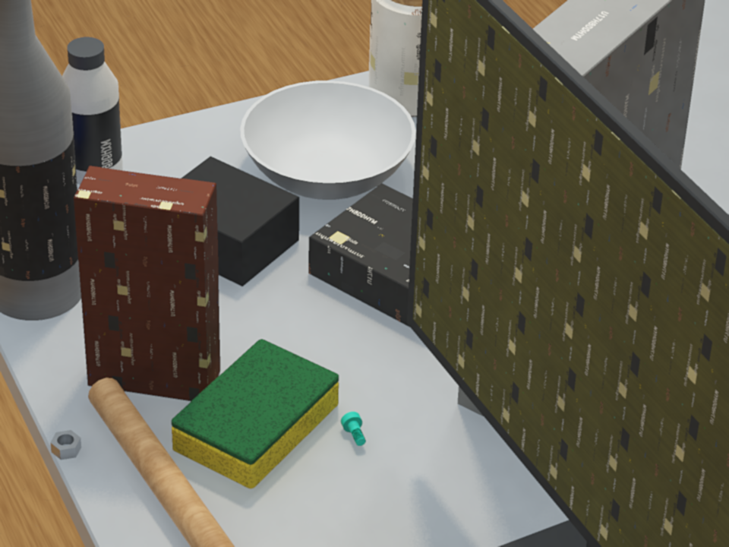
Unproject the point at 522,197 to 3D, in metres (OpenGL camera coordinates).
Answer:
(0.097, 0.047, -1.356)

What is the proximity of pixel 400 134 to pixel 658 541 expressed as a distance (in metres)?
0.63

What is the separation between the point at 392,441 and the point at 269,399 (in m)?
0.10

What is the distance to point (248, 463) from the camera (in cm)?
156.5

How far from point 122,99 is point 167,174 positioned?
3.893 ft

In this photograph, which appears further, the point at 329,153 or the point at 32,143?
the point at 329,153

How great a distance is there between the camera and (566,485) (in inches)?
55.72

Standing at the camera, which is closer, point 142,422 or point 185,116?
point 142,422

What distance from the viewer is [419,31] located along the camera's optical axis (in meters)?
1.88

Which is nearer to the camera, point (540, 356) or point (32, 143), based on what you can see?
point (540, 356)

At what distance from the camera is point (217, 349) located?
1657 mm

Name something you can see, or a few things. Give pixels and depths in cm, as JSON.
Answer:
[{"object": "sponge", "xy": [255, 413], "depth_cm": 160.0}, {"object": "bolt", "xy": [354, 426], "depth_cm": 162.1}]

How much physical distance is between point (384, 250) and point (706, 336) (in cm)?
56.2

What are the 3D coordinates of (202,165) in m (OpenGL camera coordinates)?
(-0.133, 0.089, -1.808)

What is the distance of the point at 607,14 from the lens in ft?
5.01

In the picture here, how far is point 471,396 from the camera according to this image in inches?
59.49

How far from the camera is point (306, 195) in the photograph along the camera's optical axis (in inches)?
71.77

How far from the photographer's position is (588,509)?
139.7cm
